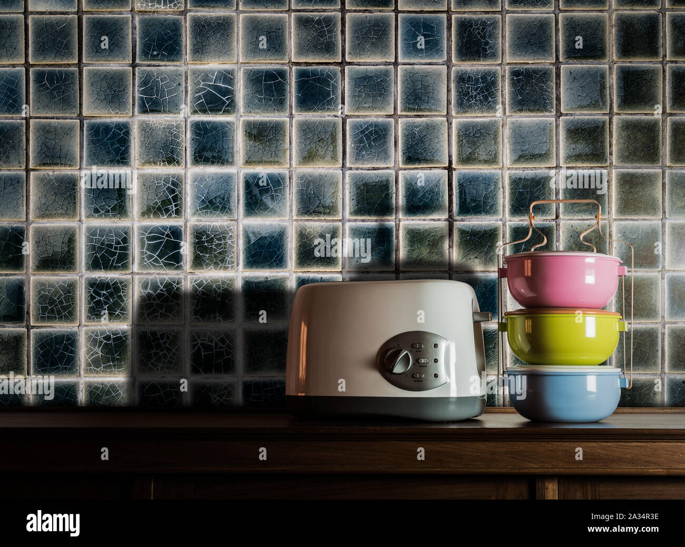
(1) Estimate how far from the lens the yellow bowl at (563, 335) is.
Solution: Around 124.5 cm.
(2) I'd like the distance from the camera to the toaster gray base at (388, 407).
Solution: Roughly 122.3 cm from the viewpoint.
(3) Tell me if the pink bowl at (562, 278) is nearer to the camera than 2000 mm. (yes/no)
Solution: Yes
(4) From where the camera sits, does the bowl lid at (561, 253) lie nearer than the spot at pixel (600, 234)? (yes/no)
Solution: Yes
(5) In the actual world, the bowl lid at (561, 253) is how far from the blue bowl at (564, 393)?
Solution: Looks like 19.0 cm.
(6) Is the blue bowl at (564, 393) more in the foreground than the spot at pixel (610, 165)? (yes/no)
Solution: Yes
